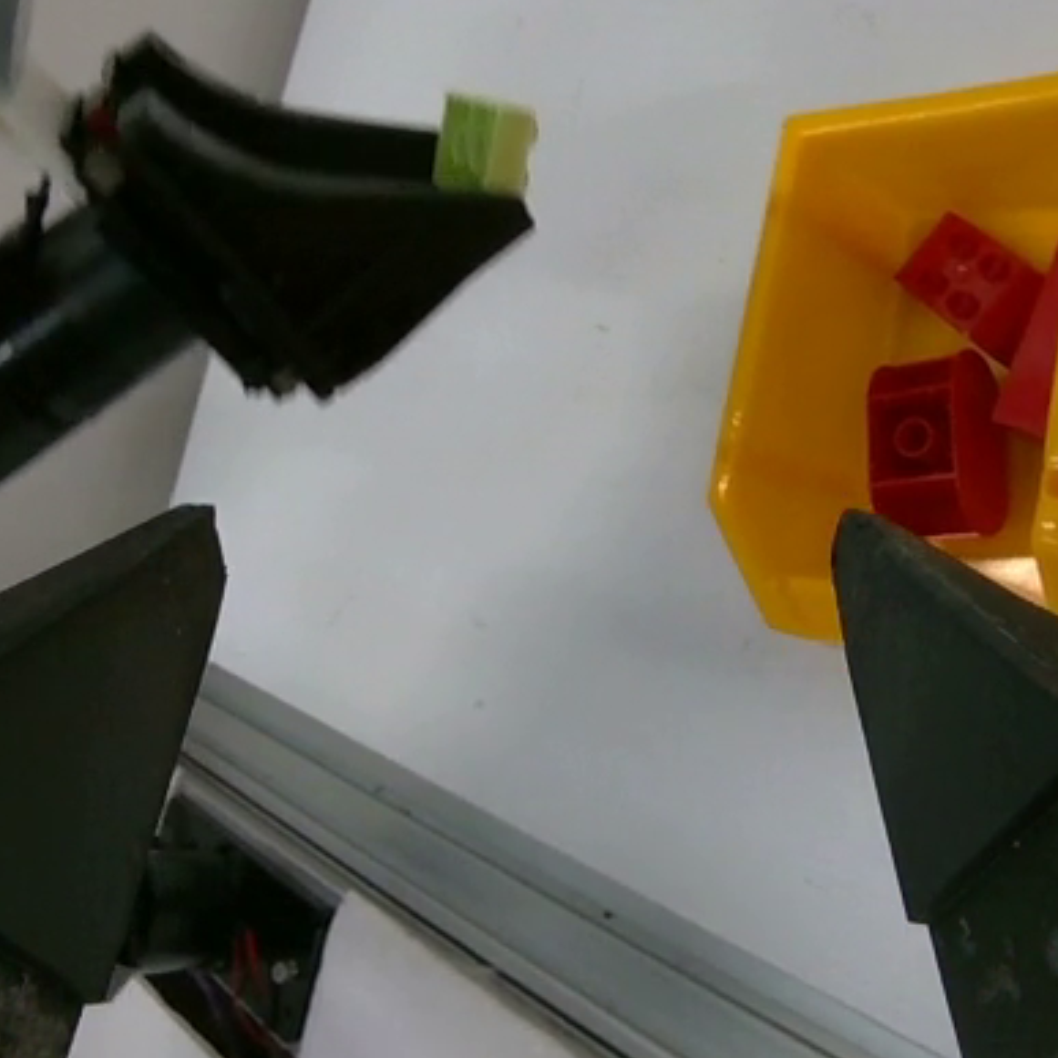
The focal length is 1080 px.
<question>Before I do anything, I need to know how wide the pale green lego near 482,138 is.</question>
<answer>The real-world width of the pale green lego near 482,138 is close to 2.7 centimetres.</answer>
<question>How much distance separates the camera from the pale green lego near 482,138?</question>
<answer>The distance between the lens and the pale green lego near 482,138 is 33.1 centimetres.</answer>
